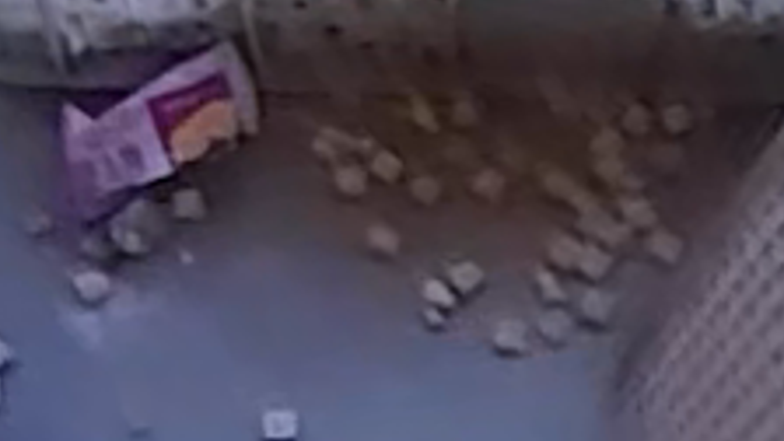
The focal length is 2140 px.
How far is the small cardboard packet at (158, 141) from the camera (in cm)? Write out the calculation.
Opposite edges: (64, 171), (257, 93)
Actual size ≈ 10.5 cm
Apparent size = √((257 - 64)² + (171 - 93)²) = 208 px
Distance from the camera = focal length × actual size / apparent size = 2140 × 10.5 / 208 = 108.0 cm
